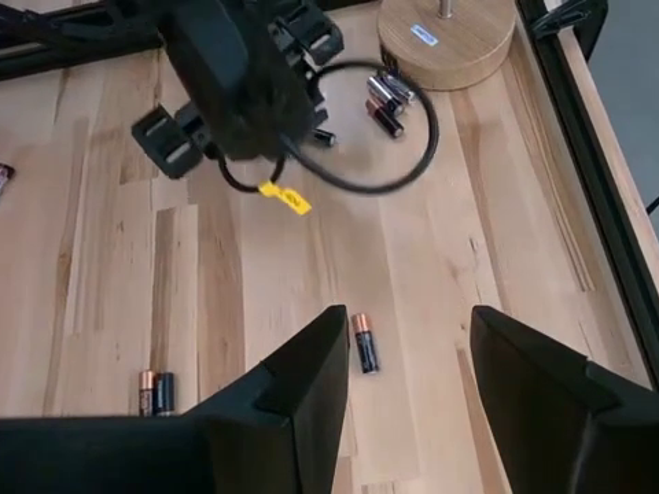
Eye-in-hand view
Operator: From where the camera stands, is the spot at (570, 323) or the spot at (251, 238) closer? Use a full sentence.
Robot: Of the spot at (570, 323) and the spot at (251, 238), the lower depth value goes to the spot at (570, 323).
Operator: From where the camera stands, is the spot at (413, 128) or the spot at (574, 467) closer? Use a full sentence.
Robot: Of the spot at (413, 128) and the spot at (574, 467), the lower depth value goes to the spot at (574, 467).
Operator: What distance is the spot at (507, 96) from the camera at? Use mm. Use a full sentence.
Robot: From the viewpoint of this photo, the spot at (507, 96) is 428 mm away.
